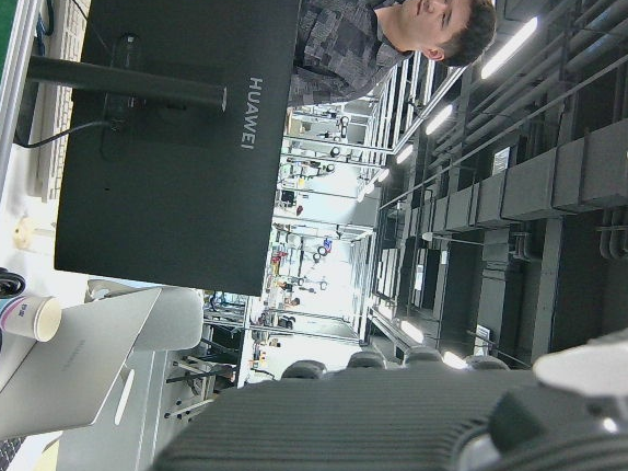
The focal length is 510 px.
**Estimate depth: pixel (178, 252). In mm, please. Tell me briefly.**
It's 742 mm away.

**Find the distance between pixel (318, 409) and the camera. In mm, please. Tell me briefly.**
97 mm or so.

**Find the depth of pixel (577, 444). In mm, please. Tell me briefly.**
Maybe 67 mm.

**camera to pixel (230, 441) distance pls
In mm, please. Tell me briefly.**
Maybe 90 mm.

